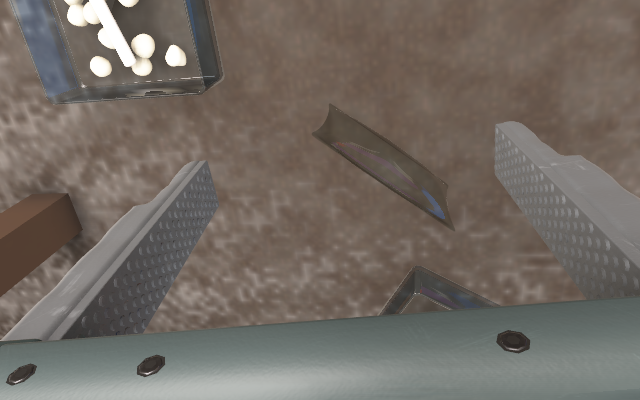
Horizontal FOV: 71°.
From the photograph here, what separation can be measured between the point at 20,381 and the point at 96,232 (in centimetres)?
52.3

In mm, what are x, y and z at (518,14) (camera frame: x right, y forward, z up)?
(159, 362, 149)

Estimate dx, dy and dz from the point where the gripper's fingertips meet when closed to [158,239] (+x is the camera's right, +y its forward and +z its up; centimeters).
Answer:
(-6.9, -5.2, -2.9)

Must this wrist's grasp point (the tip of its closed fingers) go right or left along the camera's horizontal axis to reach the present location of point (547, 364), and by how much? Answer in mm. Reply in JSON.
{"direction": "right", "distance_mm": 19}

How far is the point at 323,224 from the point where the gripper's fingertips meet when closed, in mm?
283

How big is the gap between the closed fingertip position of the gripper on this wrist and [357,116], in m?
0.228

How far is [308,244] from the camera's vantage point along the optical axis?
0.503 meters

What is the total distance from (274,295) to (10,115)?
0.355 meters

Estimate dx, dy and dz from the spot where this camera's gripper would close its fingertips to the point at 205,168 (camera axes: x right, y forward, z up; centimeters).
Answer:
(-6.6, -0.1, -0.1)

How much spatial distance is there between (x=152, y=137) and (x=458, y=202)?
0.322 metres

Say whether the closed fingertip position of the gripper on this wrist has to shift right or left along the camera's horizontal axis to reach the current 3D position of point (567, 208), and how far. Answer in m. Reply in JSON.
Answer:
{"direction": "right", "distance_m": 0.057}

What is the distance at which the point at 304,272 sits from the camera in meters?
0.522

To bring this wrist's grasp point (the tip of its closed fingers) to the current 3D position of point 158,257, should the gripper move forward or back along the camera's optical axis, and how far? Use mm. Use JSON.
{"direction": "back", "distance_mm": 53}

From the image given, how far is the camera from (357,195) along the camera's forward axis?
0.463 metres

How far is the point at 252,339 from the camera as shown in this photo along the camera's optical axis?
3.07 inches

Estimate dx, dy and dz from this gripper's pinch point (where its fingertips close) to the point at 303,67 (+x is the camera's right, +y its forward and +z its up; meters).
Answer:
(-0.028, 0.205, 0.106)

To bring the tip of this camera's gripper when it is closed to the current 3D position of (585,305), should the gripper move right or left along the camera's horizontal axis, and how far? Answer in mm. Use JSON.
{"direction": "right", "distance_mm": 30}

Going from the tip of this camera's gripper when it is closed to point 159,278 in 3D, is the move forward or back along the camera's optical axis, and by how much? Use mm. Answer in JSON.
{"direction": "back", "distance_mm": 54}

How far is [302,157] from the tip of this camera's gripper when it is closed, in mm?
251

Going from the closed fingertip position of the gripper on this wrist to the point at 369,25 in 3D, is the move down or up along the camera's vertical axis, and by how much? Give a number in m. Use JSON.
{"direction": "up", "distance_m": 0.134}
